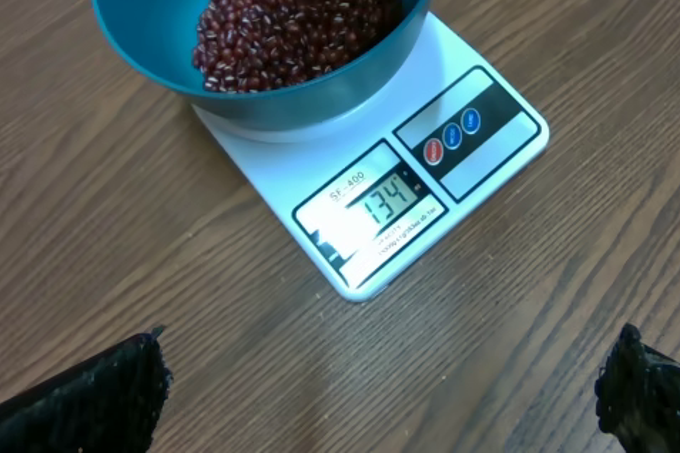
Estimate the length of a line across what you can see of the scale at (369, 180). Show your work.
Physical size ≈ 15.1 cm
Edges: (274, 211), (472, 49)
Size in pixels = √((472 - 274)² + (211 - 49)²) = 256 px
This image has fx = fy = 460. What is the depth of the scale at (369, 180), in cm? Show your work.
Distance = focal length × physical size / size in pixels = 460 × 15.1 / 256 = 27.1 cm
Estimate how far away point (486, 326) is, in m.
0.24
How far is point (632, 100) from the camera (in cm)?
28.3
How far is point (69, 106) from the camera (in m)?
0.31
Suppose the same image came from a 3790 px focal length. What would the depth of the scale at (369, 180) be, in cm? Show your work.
Distance = focal length × physical size / size in pixels = 3790 × 15.1 / 256 = 223.6 cm
